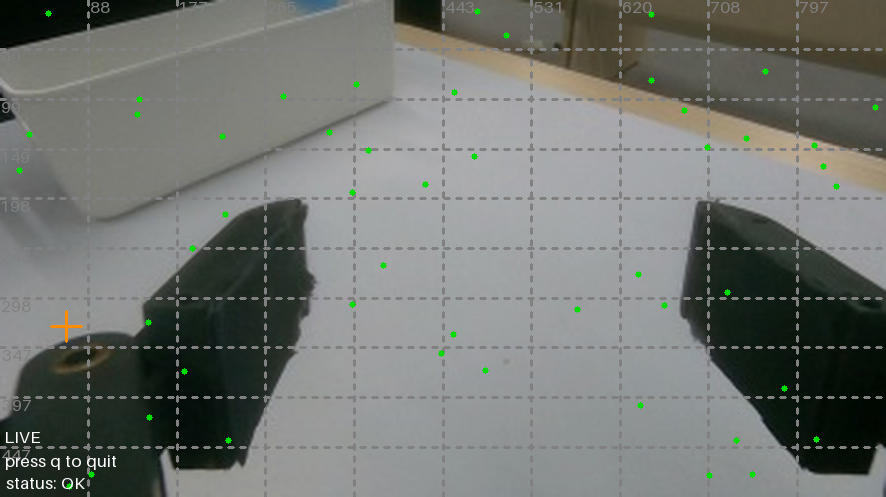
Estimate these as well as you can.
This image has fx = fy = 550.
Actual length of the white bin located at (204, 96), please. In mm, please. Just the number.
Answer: 259
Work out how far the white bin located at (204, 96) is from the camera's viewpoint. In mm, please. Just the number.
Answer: 357
